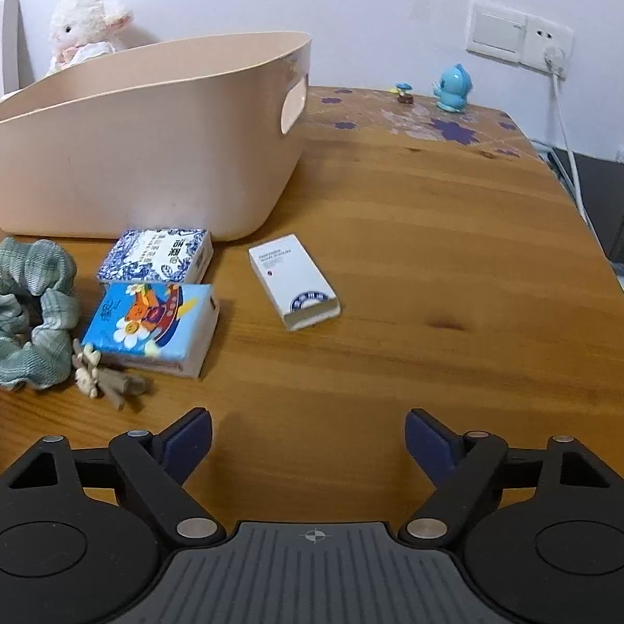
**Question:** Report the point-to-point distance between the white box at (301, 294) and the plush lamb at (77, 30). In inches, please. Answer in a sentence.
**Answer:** That's roughly 22.1 inches.

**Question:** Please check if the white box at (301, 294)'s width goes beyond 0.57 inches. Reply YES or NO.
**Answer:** YES

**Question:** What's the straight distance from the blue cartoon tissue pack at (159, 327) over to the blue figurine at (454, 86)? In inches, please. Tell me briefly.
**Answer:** Looks like 19.3 inches.

